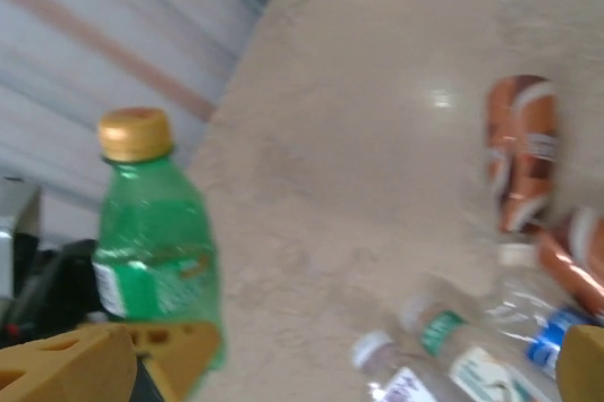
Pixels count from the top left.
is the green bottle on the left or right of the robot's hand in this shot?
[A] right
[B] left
[B] left
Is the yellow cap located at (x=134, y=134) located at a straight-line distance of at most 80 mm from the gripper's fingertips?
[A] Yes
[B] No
[B] No
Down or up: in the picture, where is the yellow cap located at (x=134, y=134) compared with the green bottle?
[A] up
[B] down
[A] up
